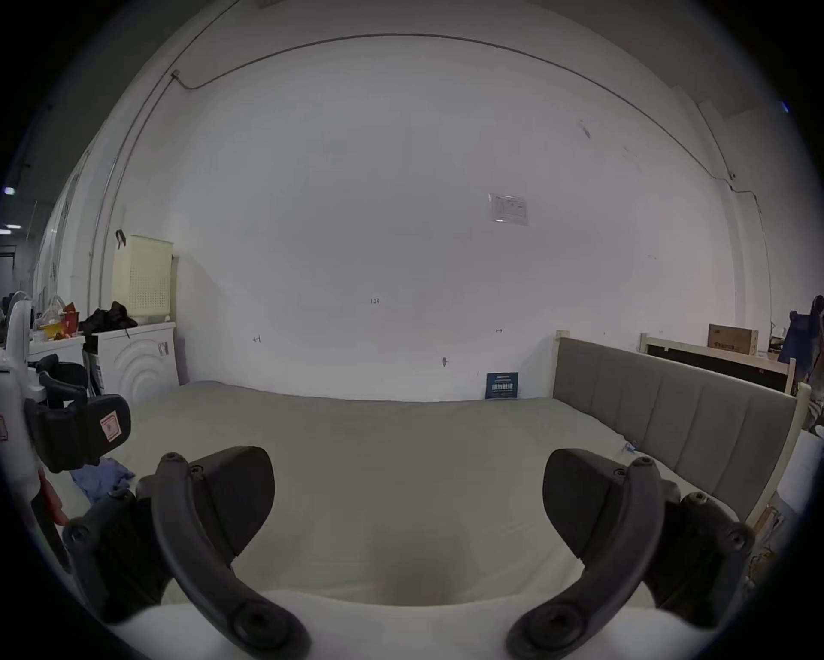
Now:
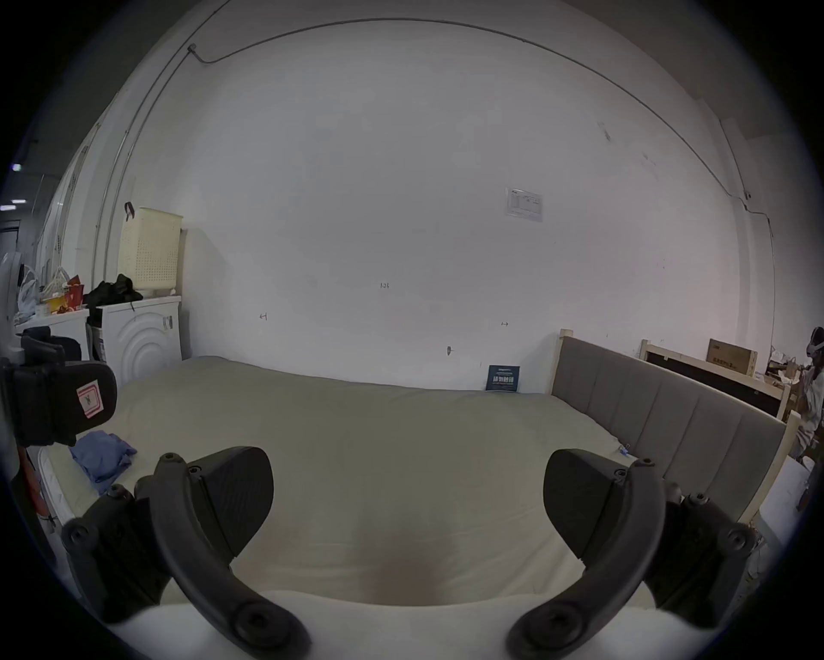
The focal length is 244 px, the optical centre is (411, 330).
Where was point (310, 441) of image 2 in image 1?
[307, 460]
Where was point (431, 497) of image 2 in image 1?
[431, 512]
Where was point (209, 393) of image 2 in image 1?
[206, 417]
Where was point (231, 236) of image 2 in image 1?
[221, 261]
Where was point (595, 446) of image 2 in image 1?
[598, 446]
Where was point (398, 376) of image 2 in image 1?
[395, 391]
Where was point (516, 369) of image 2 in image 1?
[515, 375]
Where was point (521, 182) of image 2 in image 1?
[504, 187]
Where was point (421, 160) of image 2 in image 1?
[403, 173]
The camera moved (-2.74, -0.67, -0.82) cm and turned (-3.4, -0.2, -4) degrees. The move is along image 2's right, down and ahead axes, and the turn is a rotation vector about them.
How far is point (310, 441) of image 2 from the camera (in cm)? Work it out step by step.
Match in image 1: (307, 460)
Lens distortion: too large to triangulate
Estimated depth ≈ 61.6 cm
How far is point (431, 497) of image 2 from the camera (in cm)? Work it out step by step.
Match in image 1: (431, 512)
Lens distortion: too large to triangulate
Estimated depth ≈ 46.0 cm
